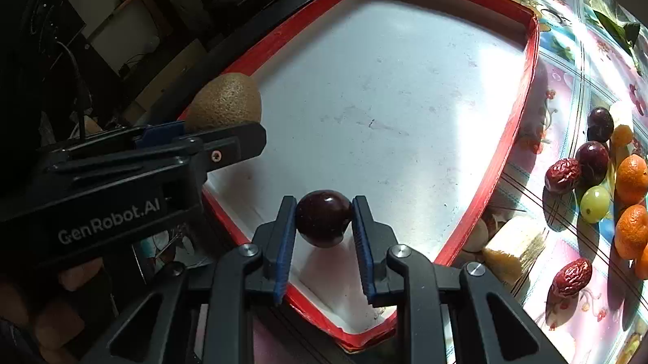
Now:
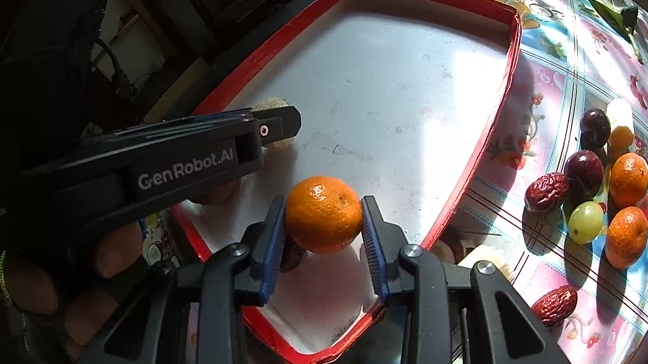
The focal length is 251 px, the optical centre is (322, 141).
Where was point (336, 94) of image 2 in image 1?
[366, 72]
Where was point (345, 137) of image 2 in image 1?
[380, 113]
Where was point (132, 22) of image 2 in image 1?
[129, 0]
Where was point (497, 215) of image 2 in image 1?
[522, 193]
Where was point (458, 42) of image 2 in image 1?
[480, 36]
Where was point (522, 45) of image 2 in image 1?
[538, 45]
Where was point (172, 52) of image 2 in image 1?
[167, 33]
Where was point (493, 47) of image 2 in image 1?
[511, 44]
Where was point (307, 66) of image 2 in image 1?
[333, 44]
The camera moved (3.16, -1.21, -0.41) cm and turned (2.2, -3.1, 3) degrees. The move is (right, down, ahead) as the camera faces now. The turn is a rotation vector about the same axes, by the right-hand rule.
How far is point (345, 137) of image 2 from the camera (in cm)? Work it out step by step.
Same point in image 1: (380, 113)
Lens distortion: small
With the camera's turn undone = (380, 113) rotated by (-2.2, 3.1, -3) degrees = (393, 119)
Disparity in x = 393 - 345 = 48 px
Pixels from centre = 393 - 322 = 71 px
Depth = (focal length * move right - pixels from centre * move ahead) / disparity = (251 * 3.16 - 71 * (-0.41)) / 48 = (793.16 - (-29.11)) / 48 = 822.27 / 48 = 17.1 cm
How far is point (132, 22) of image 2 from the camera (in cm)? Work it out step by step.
Same point in image 1: (129, 0)
Lens distortion: too large to triangulate
Depth: about 121.6 cm
